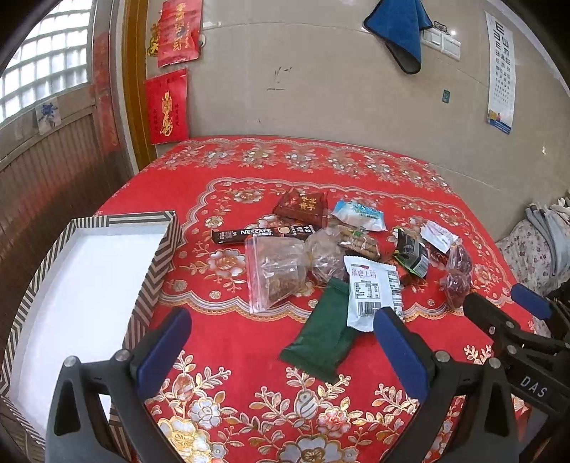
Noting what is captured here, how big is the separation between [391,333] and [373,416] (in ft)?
0.38

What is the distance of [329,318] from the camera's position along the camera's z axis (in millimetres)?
187

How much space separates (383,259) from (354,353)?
4.41 inches

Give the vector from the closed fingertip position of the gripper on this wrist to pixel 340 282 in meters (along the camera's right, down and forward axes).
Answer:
(0.058, 0.002, 0.078)

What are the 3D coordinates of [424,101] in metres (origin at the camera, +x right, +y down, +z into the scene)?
(0.461, -0.463, 0.477)

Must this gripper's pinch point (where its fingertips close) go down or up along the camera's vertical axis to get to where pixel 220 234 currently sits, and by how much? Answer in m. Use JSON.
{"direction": "up", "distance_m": 0.048}

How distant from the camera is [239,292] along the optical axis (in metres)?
0.22

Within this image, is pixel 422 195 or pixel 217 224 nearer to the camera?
pixel 217 224

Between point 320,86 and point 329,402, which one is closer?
point 329,402

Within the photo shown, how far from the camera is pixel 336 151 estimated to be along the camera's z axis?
55.3 centimetres

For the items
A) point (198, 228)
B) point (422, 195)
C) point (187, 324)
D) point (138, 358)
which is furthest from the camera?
point (422, 195)

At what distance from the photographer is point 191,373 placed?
0.15 meters

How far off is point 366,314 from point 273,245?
4.49 inches

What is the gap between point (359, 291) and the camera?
7.31 inches

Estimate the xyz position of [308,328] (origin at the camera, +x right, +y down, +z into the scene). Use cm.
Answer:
(2.4, 7.4, 18.3)

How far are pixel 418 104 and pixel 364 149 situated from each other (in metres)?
0.26

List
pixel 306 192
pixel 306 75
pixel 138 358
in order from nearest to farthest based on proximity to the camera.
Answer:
pixel 138 358 < pixel 306 192 < pixel 306 75

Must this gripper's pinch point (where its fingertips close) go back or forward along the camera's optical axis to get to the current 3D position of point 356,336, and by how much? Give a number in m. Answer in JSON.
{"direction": "forward", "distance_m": 0.048}

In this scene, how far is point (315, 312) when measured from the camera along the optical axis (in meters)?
0.19

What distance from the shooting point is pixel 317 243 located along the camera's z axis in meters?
0.23

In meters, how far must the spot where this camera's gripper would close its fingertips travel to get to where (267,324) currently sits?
0.08

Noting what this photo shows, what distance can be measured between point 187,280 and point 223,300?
50 millimetres

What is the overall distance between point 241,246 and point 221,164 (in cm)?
27.0

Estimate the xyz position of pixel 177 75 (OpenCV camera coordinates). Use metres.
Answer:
(-0.333, -0.545, 0.485)

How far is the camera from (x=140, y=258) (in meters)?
0.24

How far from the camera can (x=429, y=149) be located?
583mm

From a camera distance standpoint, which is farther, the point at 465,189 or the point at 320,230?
the point at 465,189
